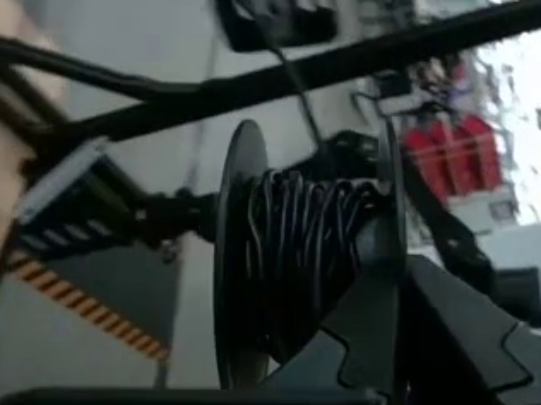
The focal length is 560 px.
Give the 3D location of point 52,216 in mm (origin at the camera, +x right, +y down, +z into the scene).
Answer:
(-334, 20, 909)

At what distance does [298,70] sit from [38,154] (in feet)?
1.269

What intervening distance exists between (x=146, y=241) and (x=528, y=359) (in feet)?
3.179

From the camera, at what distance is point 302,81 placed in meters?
0.659

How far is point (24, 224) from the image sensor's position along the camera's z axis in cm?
76.1

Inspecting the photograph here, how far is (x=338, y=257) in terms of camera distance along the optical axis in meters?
0.116

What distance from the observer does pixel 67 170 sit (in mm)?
757

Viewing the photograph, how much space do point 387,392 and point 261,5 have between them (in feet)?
0.756

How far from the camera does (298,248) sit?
0.118 meters

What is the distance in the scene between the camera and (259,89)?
685 millimetres

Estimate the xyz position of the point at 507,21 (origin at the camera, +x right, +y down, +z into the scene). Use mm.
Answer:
(256, -196, 563)

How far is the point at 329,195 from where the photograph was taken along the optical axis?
0.120 m

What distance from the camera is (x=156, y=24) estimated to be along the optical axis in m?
2.785

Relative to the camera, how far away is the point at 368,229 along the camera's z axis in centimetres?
11.6

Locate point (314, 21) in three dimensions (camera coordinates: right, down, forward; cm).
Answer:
(2.2, -8.8, 26.5)
